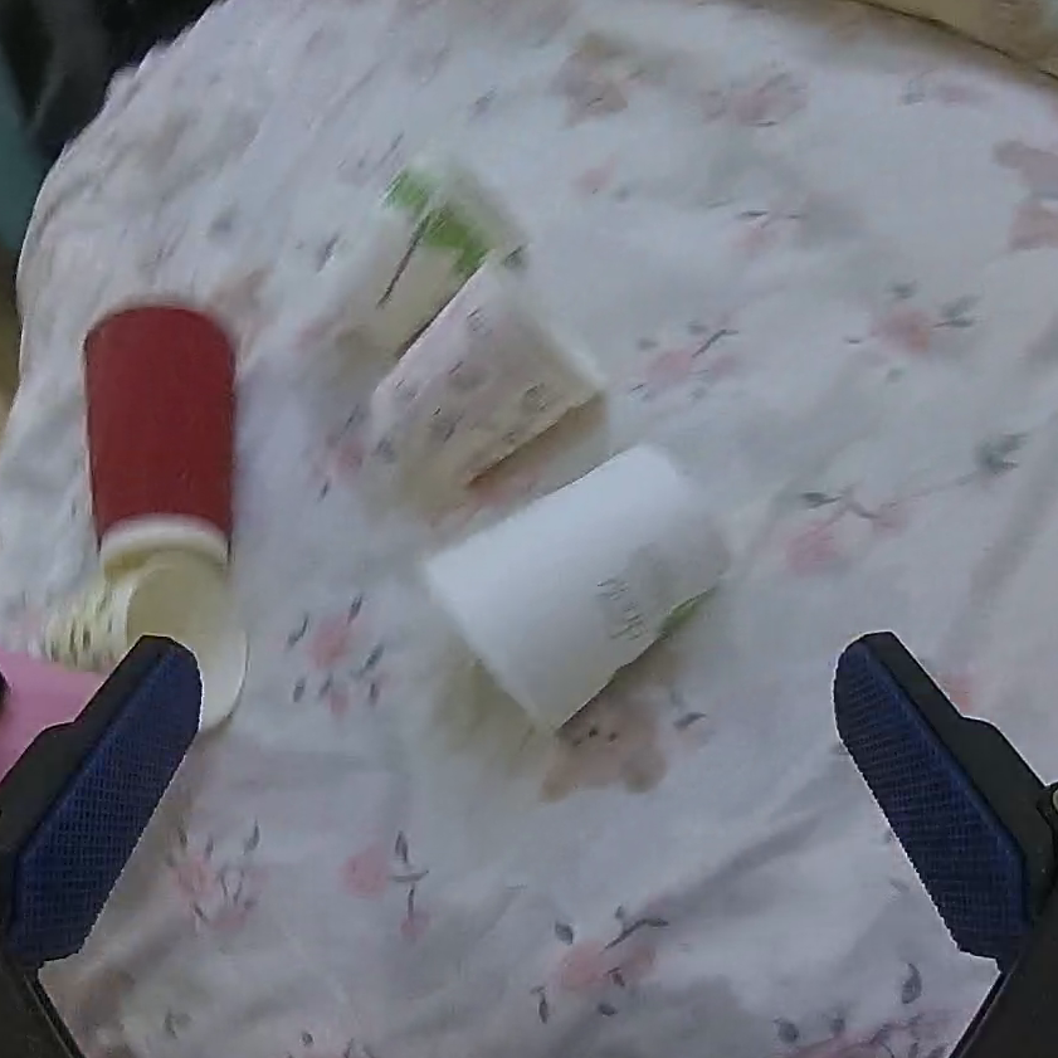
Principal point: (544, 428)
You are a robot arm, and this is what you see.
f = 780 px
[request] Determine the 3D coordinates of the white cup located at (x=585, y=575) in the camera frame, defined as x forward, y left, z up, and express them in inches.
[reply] (8.4, -0.8, -1.7)
